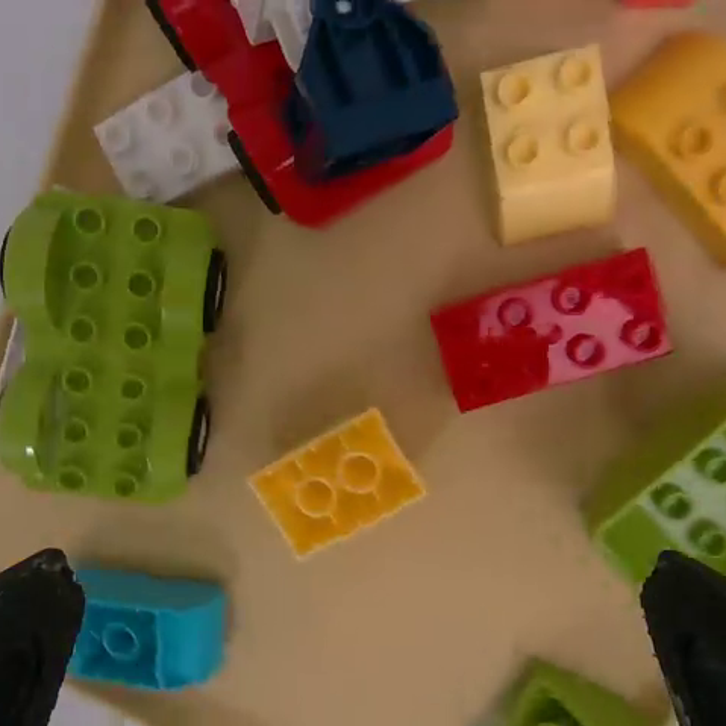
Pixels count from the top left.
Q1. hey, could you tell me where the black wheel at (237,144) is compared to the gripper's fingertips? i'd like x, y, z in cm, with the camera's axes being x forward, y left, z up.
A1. 7.5, 3.5, 9.9

